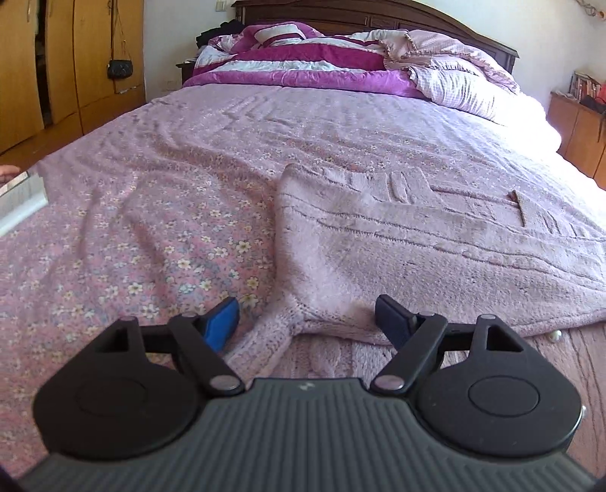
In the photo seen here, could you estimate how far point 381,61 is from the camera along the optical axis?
1271mm

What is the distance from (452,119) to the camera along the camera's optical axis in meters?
0.795

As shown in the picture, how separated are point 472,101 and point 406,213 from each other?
111.2 cm

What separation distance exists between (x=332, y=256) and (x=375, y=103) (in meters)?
0.786

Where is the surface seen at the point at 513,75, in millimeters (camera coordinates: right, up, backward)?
(1614, 1225, -1485)

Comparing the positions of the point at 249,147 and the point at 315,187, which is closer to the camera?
the point at 315,187

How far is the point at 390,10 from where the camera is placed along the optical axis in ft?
4.663

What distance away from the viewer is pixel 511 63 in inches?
55.44

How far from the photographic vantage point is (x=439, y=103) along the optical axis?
1002 millimetres

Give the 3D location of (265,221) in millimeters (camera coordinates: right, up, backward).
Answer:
(-35, 9, -234)

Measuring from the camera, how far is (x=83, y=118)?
1.403 metres

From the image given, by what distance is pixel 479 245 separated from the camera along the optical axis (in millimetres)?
198

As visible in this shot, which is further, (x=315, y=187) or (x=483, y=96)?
(x=483, y=96)

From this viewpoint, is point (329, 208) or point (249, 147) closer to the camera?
point (329, 208)

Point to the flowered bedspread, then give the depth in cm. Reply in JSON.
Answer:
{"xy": [150, 212], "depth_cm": 23.4}

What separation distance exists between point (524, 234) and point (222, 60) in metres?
1.796

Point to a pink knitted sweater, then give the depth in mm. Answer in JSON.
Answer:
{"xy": [397, 235], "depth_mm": 203}

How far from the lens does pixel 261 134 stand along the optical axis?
0.444 metres

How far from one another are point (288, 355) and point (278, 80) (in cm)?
111.9
